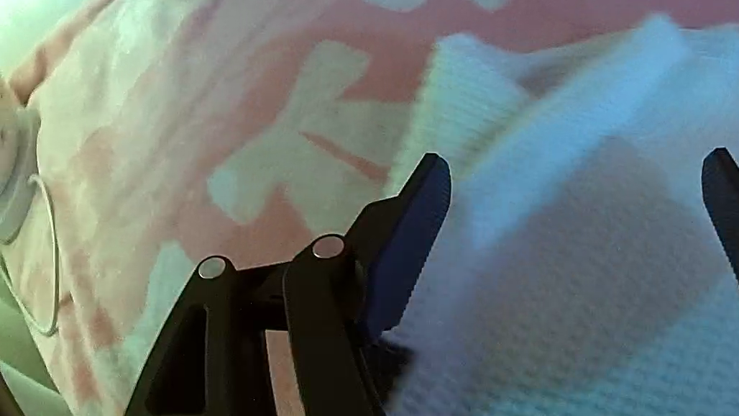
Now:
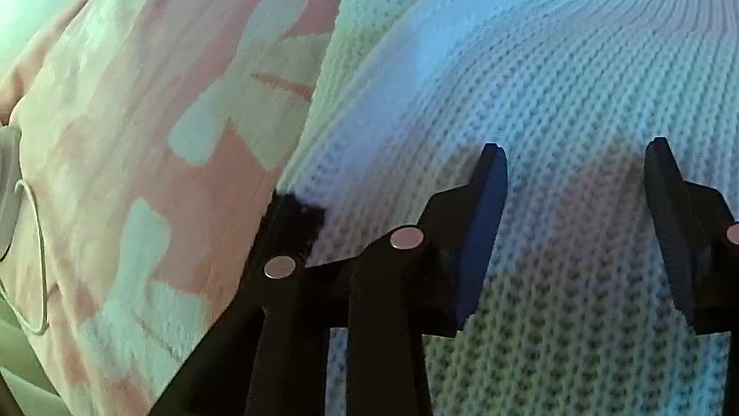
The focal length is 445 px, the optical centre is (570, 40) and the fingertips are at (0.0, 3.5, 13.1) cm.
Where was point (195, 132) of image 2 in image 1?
[238, 183]
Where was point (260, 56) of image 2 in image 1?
[315, 113]
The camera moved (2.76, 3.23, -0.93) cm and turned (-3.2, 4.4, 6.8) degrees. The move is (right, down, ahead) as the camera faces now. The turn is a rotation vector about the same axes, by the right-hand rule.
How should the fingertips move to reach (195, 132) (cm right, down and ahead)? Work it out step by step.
In image 1: (238, 183)
Lens distortion: too large to triangulate
Depth ~ 15.9 cm
Right of the camera ~ -18.8 cm
Down from the camera ~ 4.6 cm
From the fingertips = (right, down, depth) - fingertips = (-18.8, 4.6, 15.9) - (0.0, 3.5, 13.1) = (-18.8, 1.1, 2.8) cm
Between the fingers? no
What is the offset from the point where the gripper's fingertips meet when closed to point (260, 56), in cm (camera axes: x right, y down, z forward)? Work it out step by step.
In image 1: (315, 113)
Lens distortion: too large to triangulate
Depth ~ 19.1 cm
Right of the camera ~ -16.2 cm
Down from the camera ~ 0.8 cm
From the fingertips = (right, down, depth) - fingertips = (-16.2, 0.8, 19.1) - (0.0, 3.5, 13.1) = (-16.2, -2.7, 6.0) cm
Between the fingers? no
